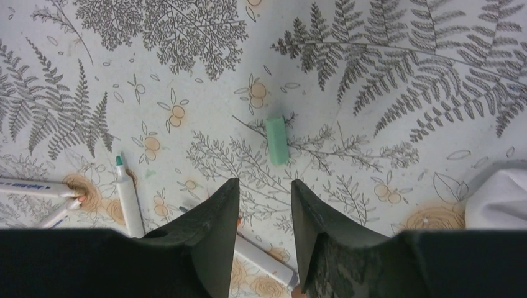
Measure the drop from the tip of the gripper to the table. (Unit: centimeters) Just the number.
4.1
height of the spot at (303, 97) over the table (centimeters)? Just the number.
0.0
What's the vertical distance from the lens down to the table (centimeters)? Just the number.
17.0
